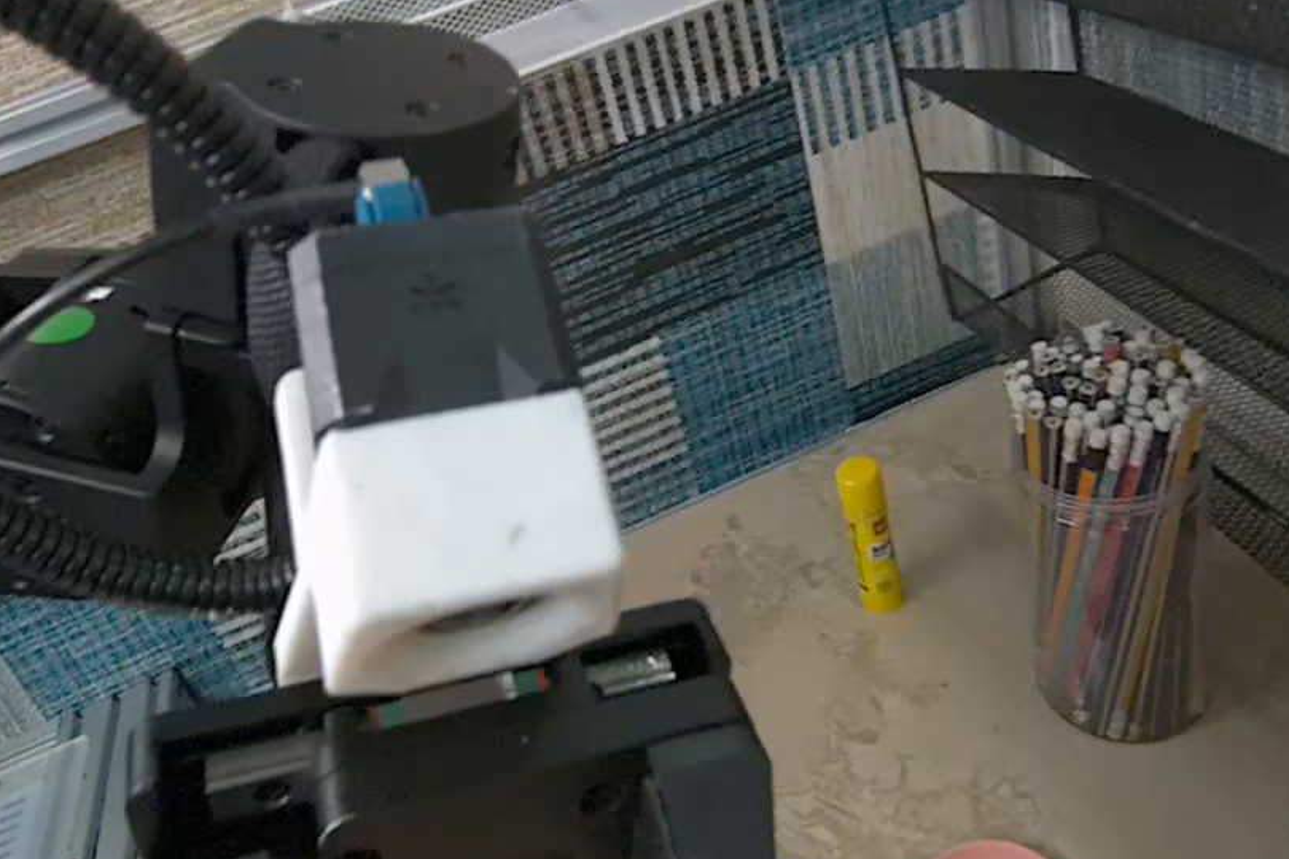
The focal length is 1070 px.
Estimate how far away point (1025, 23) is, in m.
0.737
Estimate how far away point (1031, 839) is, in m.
0.522
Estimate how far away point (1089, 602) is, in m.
0.519
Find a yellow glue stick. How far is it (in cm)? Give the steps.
Location: (866, 508)
Edge pixels: (854, 457), (887, 611)
Size in pixels = sqrt((887 - 854)^2 + (611 - 457)^2) = 157 px
Physical size ≈ 10.0 cm
Depth = focal length * physical size / size in pixels = 1070 * 10.0 / 157 = 68.2 cm
